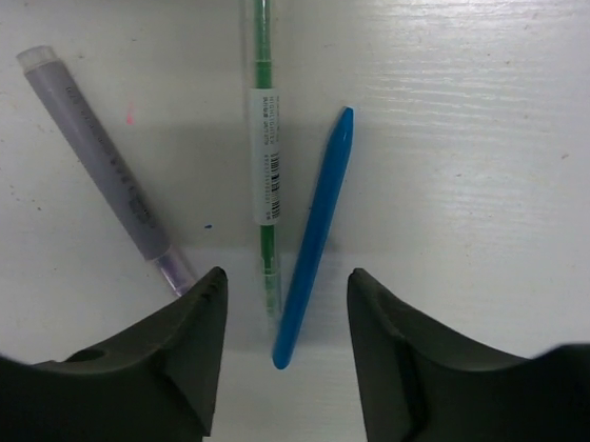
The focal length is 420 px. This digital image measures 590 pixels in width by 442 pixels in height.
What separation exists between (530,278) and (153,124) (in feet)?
0.506

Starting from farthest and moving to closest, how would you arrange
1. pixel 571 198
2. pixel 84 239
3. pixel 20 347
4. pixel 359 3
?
1. pixel 20 347
2. pixel 84 239
3. pixel 571 198
4. pixel 359 3

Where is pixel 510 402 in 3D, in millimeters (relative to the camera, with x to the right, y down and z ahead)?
(23, 20, 45)

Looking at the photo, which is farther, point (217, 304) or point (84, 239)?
point (84, 239)

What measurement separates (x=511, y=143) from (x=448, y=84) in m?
0.031

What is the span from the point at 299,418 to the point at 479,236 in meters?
0.126

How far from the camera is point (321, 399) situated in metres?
0.201

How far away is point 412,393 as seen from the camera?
2.73 inches

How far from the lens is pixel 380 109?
137 mm

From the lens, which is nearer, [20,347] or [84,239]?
[84,239]

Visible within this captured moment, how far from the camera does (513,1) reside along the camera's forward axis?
0.120m

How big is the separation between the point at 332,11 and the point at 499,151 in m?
0.073

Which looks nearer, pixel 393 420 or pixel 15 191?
pixel 393 420

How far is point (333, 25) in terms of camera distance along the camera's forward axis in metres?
0.126

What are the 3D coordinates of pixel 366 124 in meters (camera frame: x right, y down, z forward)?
(0.024, -0.033, 0.139)

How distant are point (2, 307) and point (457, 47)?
0.215m

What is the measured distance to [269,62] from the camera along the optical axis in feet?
0.432

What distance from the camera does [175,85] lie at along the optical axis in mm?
137

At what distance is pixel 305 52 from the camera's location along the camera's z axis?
0.426 ft

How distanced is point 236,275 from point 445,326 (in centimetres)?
9.8

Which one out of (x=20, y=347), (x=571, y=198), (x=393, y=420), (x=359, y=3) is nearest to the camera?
(x=393, y=420)

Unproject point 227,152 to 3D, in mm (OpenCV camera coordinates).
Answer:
(-24, -25, 147)

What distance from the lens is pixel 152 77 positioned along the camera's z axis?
136mm
